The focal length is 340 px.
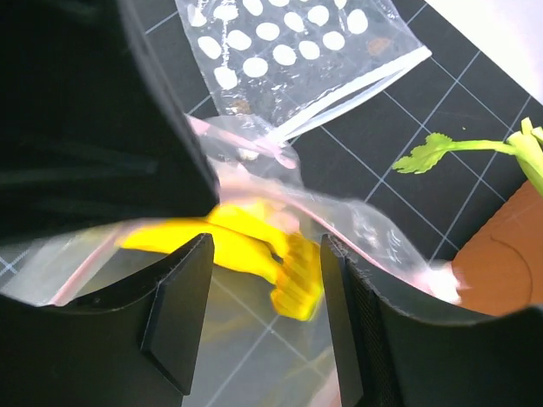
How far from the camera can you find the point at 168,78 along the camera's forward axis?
376 mm

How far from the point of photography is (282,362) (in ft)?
1.076

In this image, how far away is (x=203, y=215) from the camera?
131 mm

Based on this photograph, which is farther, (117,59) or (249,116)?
(249,116)

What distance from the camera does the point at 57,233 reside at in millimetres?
92

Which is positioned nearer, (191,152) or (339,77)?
(191,152)

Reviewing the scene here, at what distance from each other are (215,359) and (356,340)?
0.856 feet

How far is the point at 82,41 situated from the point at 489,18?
61.3 centimetres

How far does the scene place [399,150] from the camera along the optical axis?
0.428 meters

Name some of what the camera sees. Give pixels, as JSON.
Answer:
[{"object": "bag", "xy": [375, 233]}]

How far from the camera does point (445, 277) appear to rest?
14.67 inches

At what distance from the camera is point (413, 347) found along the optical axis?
55mm

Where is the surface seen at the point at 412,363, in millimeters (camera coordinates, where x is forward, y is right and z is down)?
(58, 24, 27)

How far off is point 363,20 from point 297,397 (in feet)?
1.531

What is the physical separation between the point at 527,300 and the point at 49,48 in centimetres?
33.5

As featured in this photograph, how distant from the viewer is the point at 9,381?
40 mm

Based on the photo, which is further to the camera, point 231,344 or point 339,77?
point 339,77

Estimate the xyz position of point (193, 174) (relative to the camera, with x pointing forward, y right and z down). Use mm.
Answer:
(109, -25, -9)
